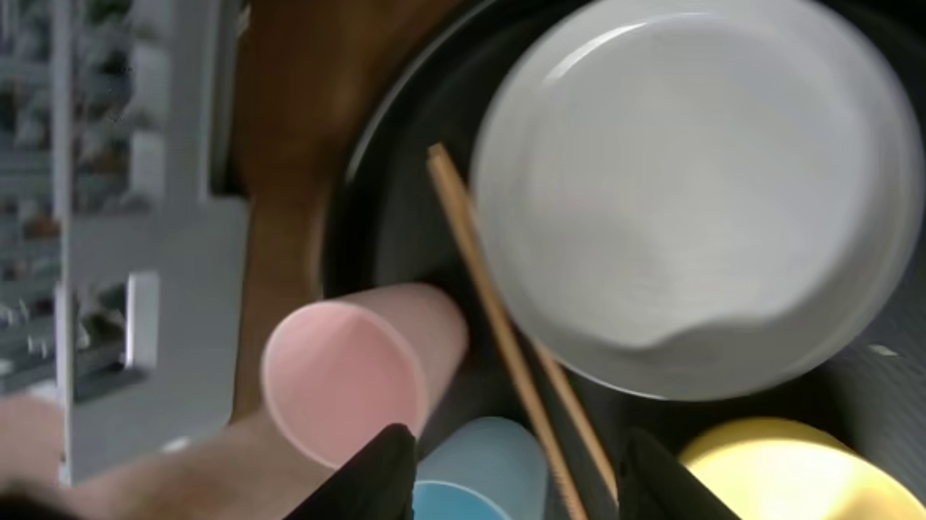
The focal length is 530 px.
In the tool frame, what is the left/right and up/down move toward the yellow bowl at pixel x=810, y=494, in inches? Right 5.8 in, then down 5.6 in.
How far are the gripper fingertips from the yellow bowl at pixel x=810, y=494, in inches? Around 9.3 in.
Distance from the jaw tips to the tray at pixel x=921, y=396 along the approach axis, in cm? Around 12.1 cm.
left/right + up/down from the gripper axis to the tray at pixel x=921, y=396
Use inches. Right 7.4 in, then down 3.4 in.
